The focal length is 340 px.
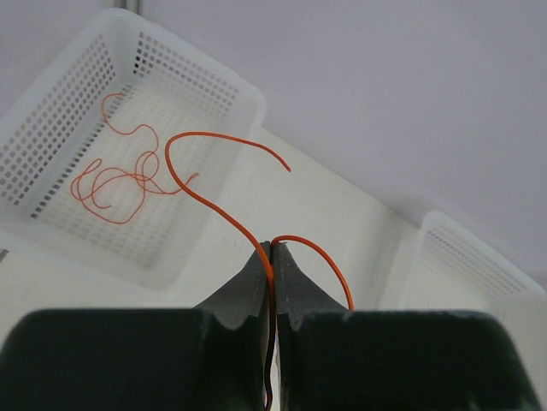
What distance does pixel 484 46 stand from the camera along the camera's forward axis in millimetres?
338

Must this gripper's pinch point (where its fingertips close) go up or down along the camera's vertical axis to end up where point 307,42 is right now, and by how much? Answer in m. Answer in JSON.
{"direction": "up", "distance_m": 0.247}

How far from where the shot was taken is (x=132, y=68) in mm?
548

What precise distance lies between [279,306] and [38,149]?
18.97 inches

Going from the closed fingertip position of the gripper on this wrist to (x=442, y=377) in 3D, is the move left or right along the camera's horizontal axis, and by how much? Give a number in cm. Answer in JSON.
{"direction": "right", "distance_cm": 1.7}

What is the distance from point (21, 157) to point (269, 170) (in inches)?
14.37

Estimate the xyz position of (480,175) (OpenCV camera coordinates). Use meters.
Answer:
(0.331, -0.063, 0.489)

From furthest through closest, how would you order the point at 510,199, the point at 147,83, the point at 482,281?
the point at 482,281
the point at 147,83
the point at 510,199

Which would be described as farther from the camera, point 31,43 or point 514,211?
point 514,211

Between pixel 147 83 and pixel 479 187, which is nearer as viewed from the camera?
pixel 479 187

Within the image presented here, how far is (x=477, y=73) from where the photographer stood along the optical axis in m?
0.364

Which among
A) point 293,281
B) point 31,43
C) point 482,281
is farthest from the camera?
point 482,281

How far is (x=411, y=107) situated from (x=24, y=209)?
543 millimetres

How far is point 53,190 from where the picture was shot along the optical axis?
471 millimetres

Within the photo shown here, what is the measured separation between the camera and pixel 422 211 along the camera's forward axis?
63.3 cm

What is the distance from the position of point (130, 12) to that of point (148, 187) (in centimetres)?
25.7

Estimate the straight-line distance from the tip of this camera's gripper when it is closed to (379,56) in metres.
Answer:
0.363

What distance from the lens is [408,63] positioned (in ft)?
1.285

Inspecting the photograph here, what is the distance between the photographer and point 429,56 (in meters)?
0.373

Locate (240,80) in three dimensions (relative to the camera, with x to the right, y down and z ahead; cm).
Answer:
(-3.5, -21.2, 51.4)

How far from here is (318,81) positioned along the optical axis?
0.478 meters

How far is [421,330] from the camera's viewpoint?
0.099ft

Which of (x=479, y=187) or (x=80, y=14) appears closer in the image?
(x=80, y=14)

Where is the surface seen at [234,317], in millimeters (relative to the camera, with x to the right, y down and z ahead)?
(-6, 21, 69)

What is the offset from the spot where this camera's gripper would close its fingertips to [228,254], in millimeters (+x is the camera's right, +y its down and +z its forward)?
(-55, 43, 389)

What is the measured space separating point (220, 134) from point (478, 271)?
57.7 cm
